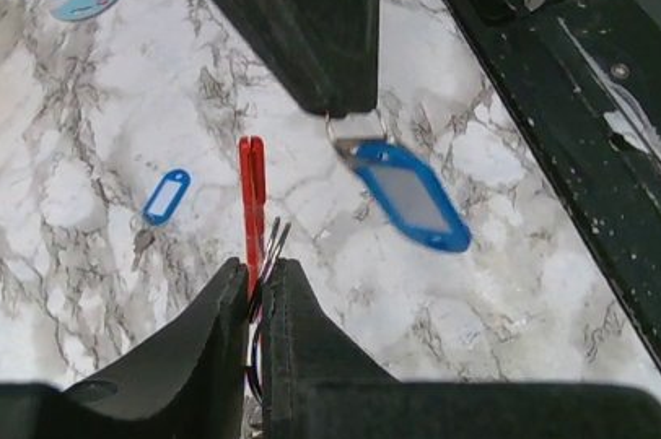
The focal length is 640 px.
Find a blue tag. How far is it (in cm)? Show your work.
Pixel: (163, 202)
Edge pixels: (150, 223), (181, 171)
Size in pixels = sqrt((181 - 150)^2 + (223 - 171)^2) = 61 px
Actual size: about 4.6 cm
Distance from the camera = focal length * actual size / size in pixels = 640 * 4.6 / 61 = 48.3 cm
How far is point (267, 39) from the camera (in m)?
0.14
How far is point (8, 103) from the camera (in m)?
0.57
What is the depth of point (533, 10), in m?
0.50
